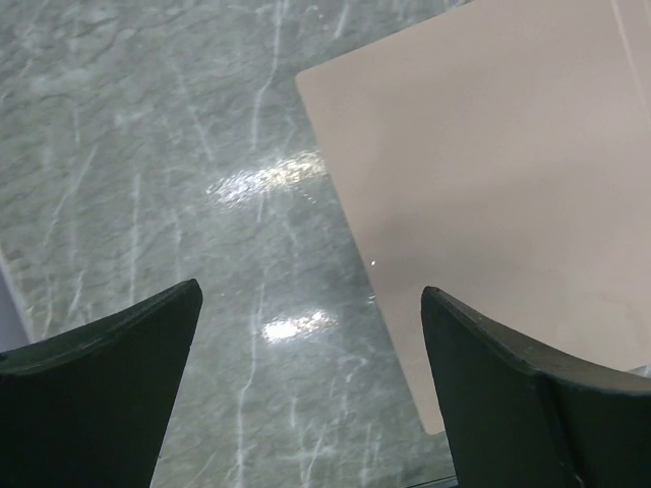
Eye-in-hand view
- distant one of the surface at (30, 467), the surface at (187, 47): the surface at (187, 47)
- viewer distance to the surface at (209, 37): 298mm
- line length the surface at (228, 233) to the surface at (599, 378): 278mm
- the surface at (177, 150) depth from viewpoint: 308mm
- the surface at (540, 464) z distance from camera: 70mm
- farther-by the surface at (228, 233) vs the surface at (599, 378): 248mm
